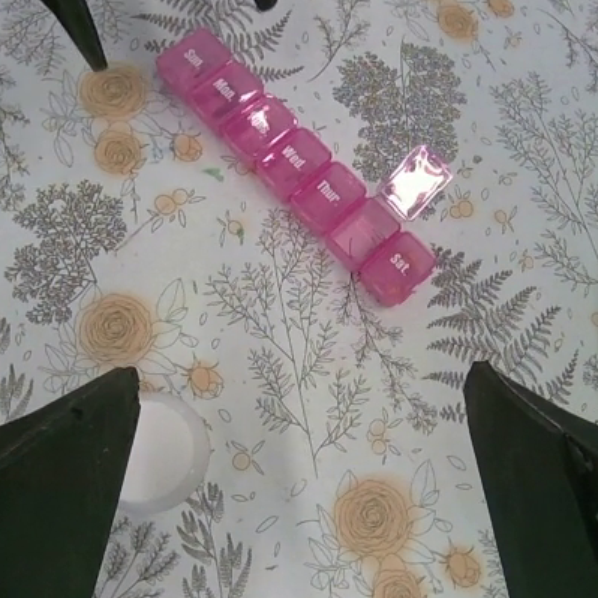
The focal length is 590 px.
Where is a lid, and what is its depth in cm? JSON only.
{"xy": [421, 176], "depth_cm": 36.9}
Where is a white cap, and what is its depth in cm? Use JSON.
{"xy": [168, 457], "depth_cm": 22.3}
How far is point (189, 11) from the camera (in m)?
0.375
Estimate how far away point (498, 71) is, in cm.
40.3
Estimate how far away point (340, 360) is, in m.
0.334
